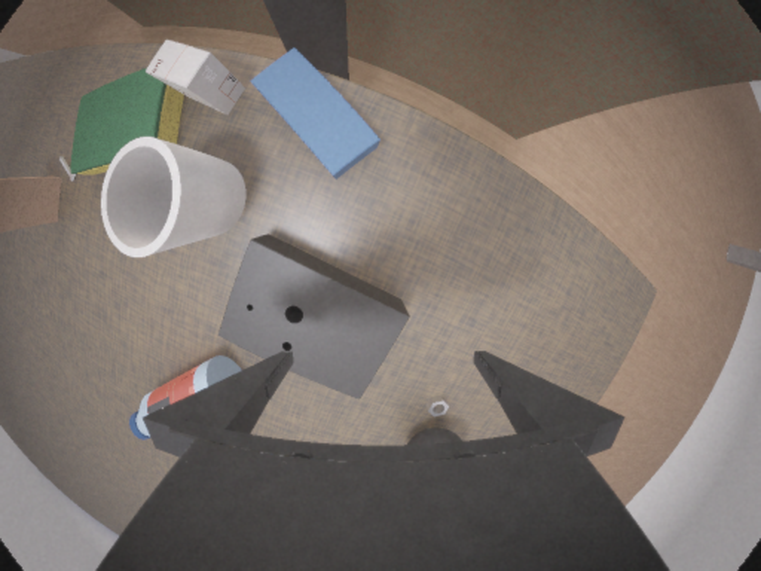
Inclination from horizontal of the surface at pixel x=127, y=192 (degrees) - 90°
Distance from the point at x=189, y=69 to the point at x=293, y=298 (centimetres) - 14.8 cm
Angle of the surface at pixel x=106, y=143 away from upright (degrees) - 90°
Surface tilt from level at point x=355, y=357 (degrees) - 0°
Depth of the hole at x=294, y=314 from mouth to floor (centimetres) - 2.0 cm
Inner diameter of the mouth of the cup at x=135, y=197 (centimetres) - 4.8 cm
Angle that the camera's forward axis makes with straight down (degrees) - 16°
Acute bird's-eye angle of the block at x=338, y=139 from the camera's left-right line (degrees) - 51°
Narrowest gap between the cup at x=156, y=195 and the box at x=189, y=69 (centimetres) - 3.2 cm
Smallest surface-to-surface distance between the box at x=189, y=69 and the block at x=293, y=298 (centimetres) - 9.3 cm
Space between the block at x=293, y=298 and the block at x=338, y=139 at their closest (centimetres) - 5.2 cm
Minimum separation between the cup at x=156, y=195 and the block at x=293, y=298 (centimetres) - 2.3 cm
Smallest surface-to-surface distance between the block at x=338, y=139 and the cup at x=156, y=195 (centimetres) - 4.6 cm
